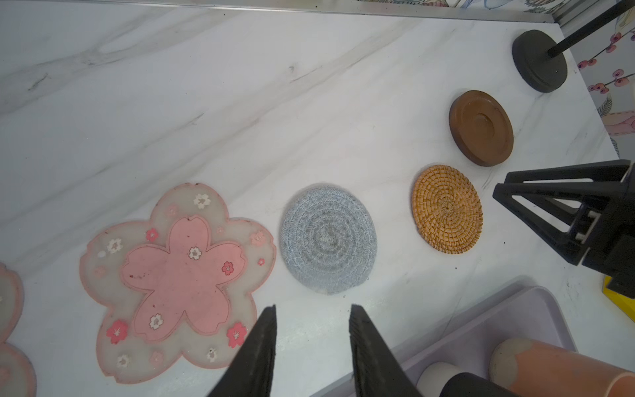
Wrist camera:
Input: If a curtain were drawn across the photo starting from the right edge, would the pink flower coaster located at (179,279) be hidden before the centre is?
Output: No.
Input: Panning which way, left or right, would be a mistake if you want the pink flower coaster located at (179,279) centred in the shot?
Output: Right.
